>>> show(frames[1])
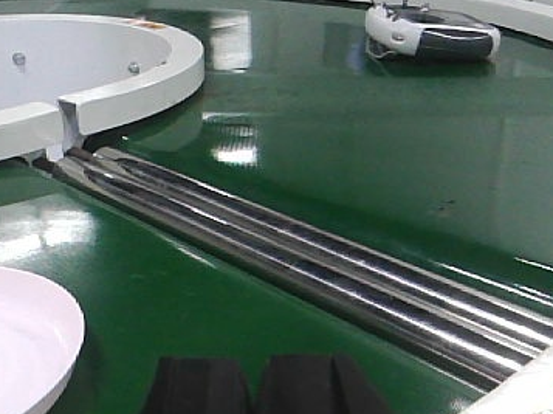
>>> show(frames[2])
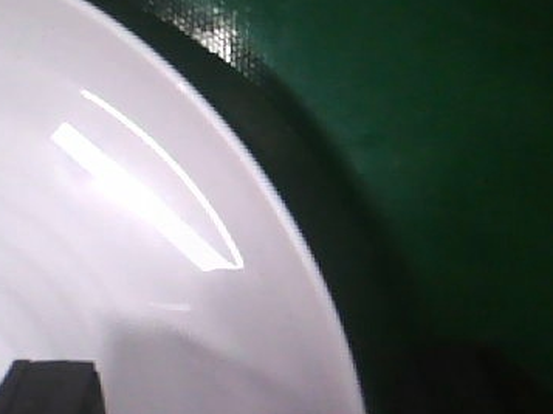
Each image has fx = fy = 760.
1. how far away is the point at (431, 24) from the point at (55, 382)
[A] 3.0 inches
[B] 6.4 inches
A
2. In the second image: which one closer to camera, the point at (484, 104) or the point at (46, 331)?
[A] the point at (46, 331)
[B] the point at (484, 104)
B
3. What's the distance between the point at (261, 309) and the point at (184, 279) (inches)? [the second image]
0.6 inches
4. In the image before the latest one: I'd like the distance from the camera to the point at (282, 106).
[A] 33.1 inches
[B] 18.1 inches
A
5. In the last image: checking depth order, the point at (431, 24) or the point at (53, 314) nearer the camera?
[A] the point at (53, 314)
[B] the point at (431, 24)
B
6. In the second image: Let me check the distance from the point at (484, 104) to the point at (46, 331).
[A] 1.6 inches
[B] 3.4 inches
B
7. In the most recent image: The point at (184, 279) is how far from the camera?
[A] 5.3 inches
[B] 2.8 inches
A
